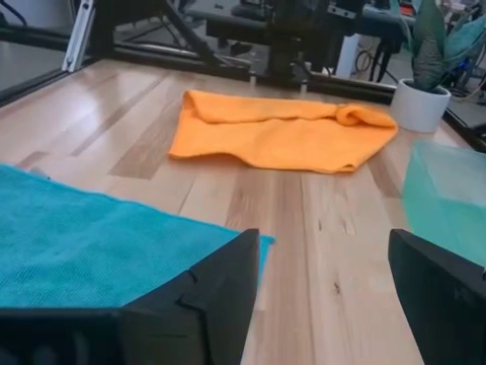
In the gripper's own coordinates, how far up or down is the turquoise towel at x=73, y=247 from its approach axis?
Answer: 7.8 cm down
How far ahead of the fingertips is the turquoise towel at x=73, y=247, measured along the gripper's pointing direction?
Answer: ~12.1 cm
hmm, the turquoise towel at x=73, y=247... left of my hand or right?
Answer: left
